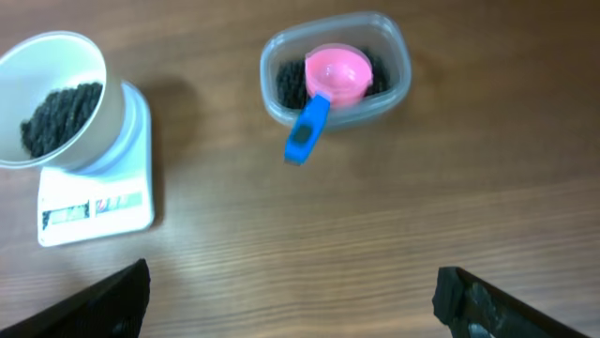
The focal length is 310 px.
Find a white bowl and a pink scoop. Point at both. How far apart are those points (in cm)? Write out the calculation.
White bowl: at (54, 61), depth ≈ 38.2 cm
Pink scoop: at (338, 69), depth ≈ 36.1 cm
Difference across the image ≈ 35.8 cm
Depth difference = 38.2 - 36.1 = 2.1 cm
Straight-line distance = √(difference across the image² + depth difference²) = √(35.8² + 2.1²) = 35.9 cm
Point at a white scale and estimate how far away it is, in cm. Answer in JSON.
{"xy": [95, 200], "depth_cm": 38.2}
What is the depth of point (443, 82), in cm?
38.6
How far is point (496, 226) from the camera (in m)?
0.329
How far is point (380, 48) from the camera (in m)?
0.362
